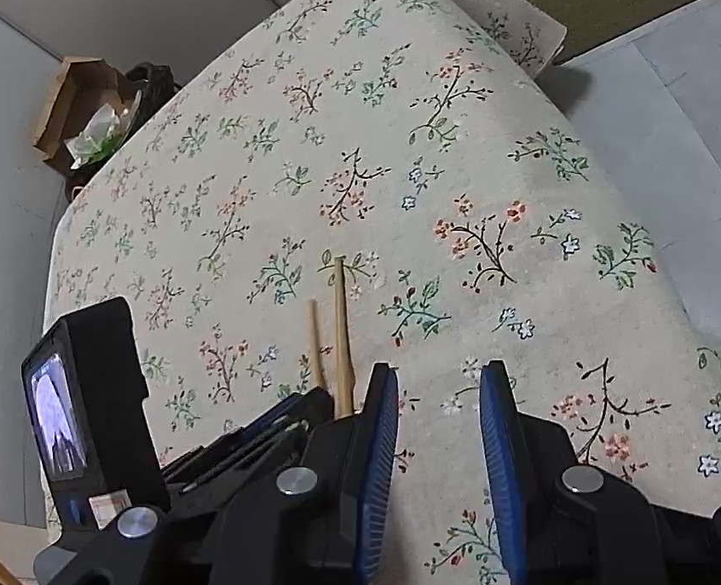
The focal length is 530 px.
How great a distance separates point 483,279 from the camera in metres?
0.264

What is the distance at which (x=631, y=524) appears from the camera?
0.208 ft

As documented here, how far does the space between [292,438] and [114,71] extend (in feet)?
2.647

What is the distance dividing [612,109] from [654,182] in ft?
0.414

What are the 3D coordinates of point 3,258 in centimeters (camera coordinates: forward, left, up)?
(68.4, 56.4, 4.0)

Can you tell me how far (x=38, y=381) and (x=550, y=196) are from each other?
0.260 meters

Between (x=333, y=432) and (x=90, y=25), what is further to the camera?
(x=90, y=25)

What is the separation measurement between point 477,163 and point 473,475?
16.9 centimetres

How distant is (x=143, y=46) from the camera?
900 mm

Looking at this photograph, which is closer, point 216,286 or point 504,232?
point 504,232

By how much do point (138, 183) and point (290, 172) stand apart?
0.245 m

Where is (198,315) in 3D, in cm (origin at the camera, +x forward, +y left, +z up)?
(39.9, 12.8, -1.9)

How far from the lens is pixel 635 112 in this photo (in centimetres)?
56.9

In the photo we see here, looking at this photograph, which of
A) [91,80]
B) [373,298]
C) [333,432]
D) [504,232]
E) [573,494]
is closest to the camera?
[573,494]

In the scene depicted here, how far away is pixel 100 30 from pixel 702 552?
1111mm

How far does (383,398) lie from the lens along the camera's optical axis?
0.110 m

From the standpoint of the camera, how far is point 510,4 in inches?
19.98

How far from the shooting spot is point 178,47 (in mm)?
919

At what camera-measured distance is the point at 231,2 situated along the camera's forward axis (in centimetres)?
85.5

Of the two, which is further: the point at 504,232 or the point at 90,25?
the point at 90,25

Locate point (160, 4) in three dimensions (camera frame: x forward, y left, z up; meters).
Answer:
(0.829, 0.395, 0.523)

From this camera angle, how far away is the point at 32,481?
1.965 feet

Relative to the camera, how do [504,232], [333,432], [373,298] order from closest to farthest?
[333,432] < [504,232] < [373,298]
